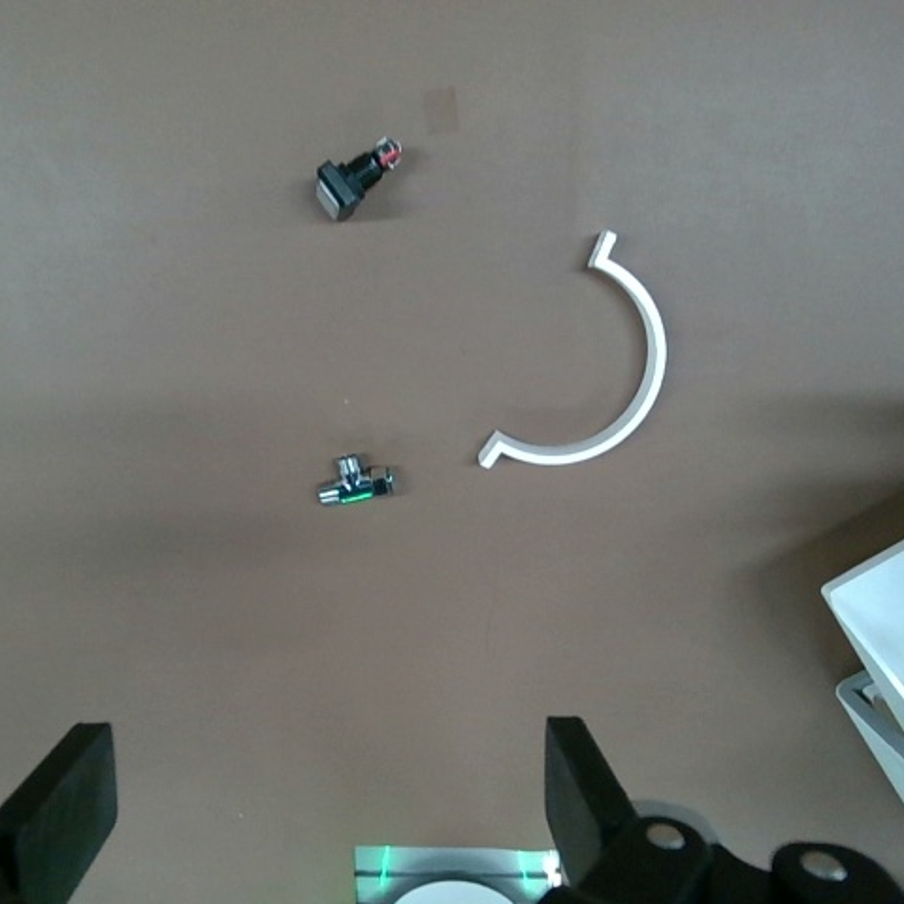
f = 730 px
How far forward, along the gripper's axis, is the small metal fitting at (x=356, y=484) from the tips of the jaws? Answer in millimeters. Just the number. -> 416
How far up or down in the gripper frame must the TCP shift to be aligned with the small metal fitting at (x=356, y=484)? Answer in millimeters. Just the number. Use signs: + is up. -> 6
